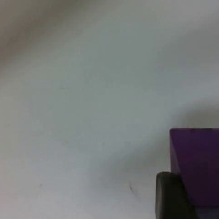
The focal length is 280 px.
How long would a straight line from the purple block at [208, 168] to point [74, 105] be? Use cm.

roughly 9.4 cm

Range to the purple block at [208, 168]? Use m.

roughly 0.118 m

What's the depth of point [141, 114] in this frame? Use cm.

roughly 17.8 cm

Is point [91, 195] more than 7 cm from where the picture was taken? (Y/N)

Y

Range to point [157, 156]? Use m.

roughly 0.175 m

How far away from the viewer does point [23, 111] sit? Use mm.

roughly 181 mm

